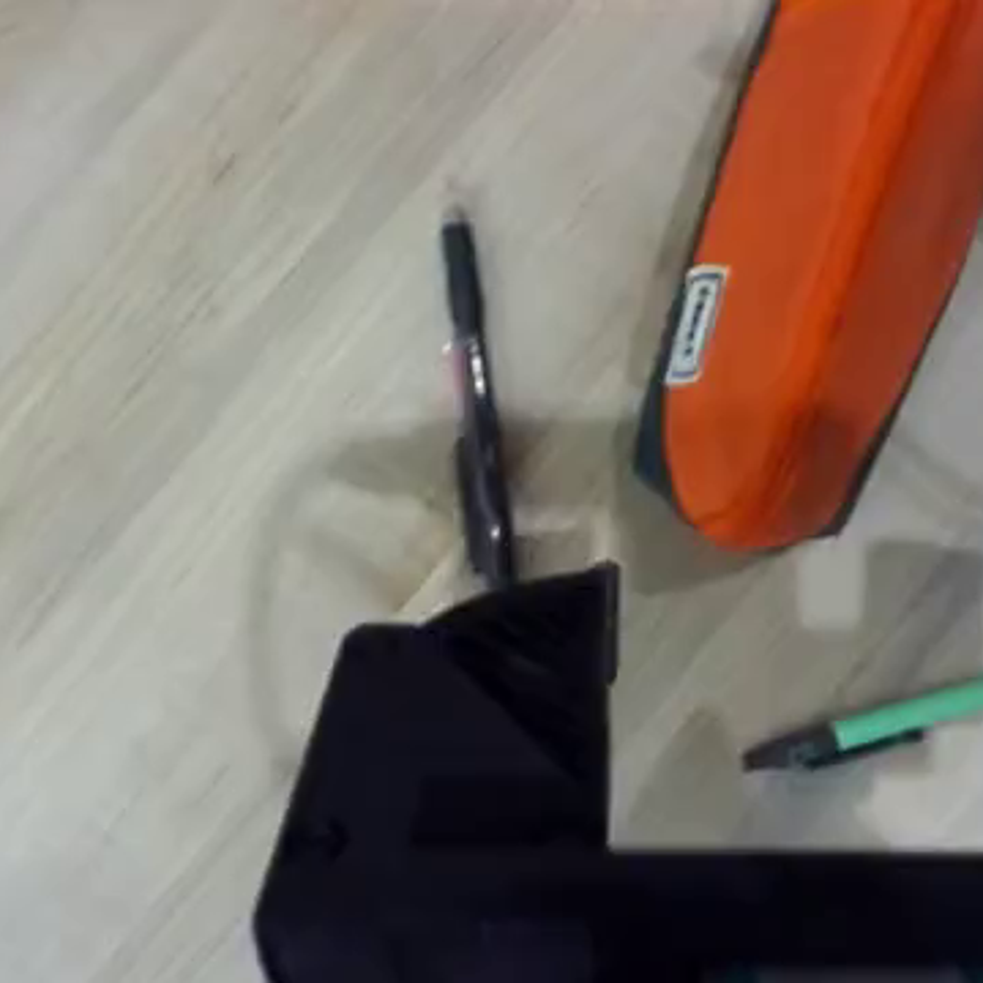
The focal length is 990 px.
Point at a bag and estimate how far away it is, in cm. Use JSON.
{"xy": [850, 247], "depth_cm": 25.3}
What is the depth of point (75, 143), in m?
0.340
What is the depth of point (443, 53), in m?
0.345
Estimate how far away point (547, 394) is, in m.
0.348
